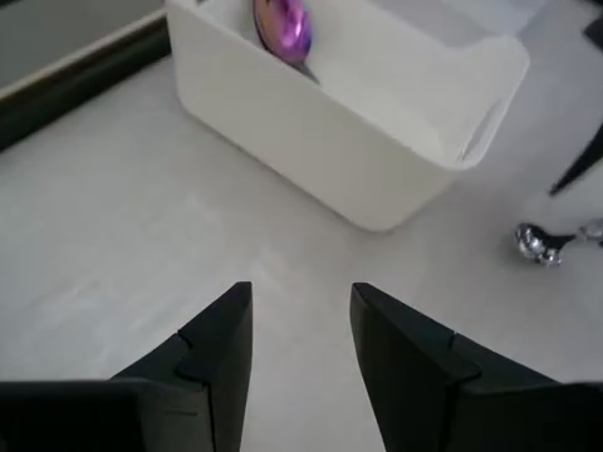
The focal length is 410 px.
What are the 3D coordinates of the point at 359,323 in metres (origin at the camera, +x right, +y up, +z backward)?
(0.014, -0.023, -0.098)

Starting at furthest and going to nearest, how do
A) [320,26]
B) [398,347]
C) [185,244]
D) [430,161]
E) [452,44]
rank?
[452,44] → [320,26] → [185,244] → [430,161] → [398,347]

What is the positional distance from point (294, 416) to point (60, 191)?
197 millimetres

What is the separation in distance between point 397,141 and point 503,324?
14.7cm

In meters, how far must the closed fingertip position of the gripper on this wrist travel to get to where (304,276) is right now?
0.14

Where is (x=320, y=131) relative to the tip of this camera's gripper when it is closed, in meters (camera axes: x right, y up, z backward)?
(0.010, 0.070, -0.104)

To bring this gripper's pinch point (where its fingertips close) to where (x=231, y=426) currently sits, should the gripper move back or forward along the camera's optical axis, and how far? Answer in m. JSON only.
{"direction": "back", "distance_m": 0.035}

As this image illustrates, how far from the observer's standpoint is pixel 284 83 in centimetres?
20.6

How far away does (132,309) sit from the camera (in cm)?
22.6

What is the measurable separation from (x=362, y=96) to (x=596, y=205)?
201mm

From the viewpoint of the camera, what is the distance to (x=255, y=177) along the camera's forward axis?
270mm

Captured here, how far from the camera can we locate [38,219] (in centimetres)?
23.6

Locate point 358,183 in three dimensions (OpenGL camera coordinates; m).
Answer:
(0.031, 0.023, -0.232)

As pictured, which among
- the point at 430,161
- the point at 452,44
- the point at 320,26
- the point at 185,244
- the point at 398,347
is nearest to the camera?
the point at 398,347

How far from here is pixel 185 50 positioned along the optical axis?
0.755 ft

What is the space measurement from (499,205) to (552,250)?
0.152ft

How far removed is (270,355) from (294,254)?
0.205 ft

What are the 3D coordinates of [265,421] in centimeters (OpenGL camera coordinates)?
(-2.0, -10.5, -21.5)

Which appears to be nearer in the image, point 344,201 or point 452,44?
point 344,201

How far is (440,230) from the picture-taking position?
0.29 metres

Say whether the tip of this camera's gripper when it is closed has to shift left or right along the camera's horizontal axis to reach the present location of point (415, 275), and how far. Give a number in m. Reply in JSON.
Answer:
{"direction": "right", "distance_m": 0.072}

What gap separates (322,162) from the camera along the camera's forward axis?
0.23 meters

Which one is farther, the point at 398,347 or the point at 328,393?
the point at 328,393

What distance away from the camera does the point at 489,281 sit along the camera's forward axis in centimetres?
27.6

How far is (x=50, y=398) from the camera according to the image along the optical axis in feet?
0.11

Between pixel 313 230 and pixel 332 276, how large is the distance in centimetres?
3.2
